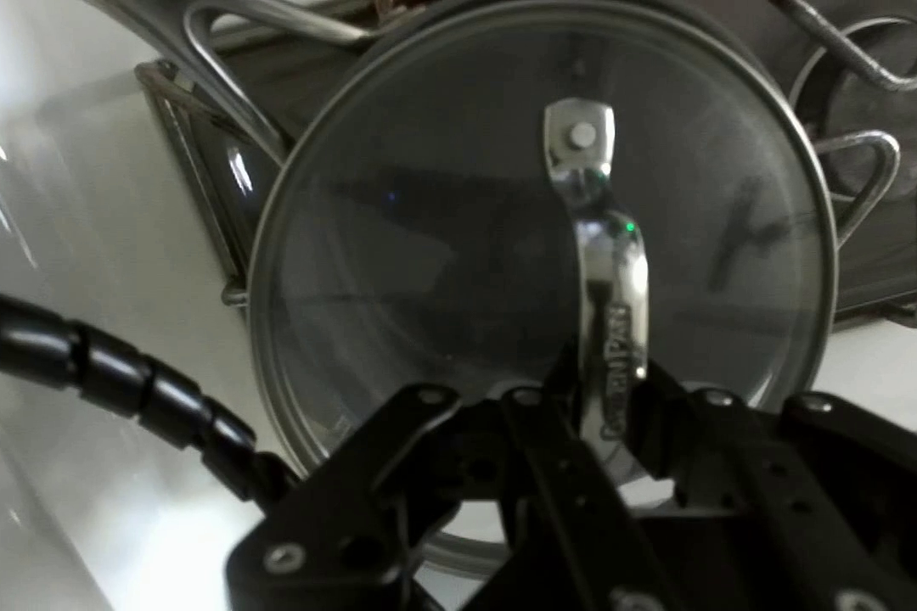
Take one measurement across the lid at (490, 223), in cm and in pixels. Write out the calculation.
Physical size ≈ 16.7 cm
Edge pixels: (254, 256), (821, 179)
Size in pixels = √((821 - 254)² + (256 - 179)²) = 572 px
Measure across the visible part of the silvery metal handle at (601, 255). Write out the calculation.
Physical size ≈ 8.4 cm
Edge pixels: (581, 100), (624, 429)
Size in pixels = √((624 - 581)² + (429 - 100)²) = 332 px
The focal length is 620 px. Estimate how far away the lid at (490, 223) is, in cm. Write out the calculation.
Distance from the camera = focal length × physical size / size in pixels = 620 × 16.7 / 572 = 18.1 cm
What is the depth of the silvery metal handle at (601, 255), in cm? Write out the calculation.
Distance from the camera = focal length × physical size / size in pixels = 620 × 8.4 / 332 = 15.7 cm
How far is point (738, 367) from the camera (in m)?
0.20
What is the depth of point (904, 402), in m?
0.36
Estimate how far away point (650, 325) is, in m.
0.20
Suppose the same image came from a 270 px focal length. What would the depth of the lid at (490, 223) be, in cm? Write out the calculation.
Distance from the camera = focal length × physical size / size in pixels = 270 × 16.7 / 572 = 7.9 cm
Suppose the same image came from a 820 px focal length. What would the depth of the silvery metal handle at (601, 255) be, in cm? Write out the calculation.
Distance from the camera = focal length × physical size / size in pixels = 820 × 8.4 / 332 = 20.7 cm
